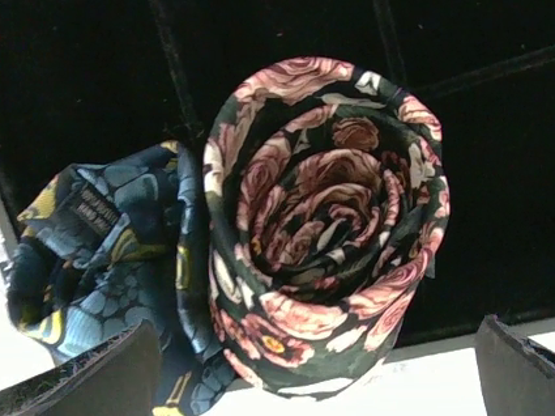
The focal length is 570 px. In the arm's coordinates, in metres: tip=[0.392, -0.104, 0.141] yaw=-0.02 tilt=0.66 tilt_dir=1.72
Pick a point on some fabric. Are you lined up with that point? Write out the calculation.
Fabric: pixel (323, 174)
Spot straight below the gripper: (316, 334)
Offset right in the picture ≈ -0.007 m
Offset up in the picture ≈ 0.037 m
Picture right, in the arm's axes = (cos(yaw), sin(yaw)) = (cos(-0.02), sin(-0.02)) = (1.000, -0.020)
Picture up, in the arm's axes = (-sin(yaw), cos(yaw)) = (0.020, 1.000)
Move = offset right × picture right + offset up × picture up = -0.007 × (1.000, -0.020) + 0.037 × (0.020, 1.000) = (-0.006, 0.037) m
Goal = tip + move = (0.392, -0.104) + (-0.006, 0.037) = (0.386, -0.067) m
Distance to move = √((-0.006)² + 0.037²) = 0.037 m
Lined up (within 0.02 m)? 0.037 ≥ 0.02, so no
